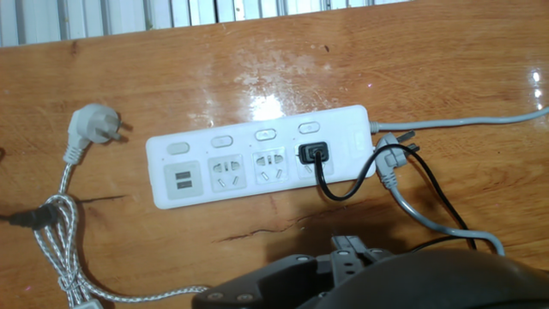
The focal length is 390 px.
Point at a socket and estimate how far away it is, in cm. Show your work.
Pixel: (226, 166)
Edge pixels: (210, 175), (244, 170)
Size in the image = √((244 − 210)² + (175 − 170)²) = 34 px
Actual size ≈ 3.2 cm
Depth = focal length × actual size ÷ size in the image = 390 × 3.2 ÷ 34 = 36.7 cm
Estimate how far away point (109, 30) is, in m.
0.40
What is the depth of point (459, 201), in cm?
39.6
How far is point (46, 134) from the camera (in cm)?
40.0
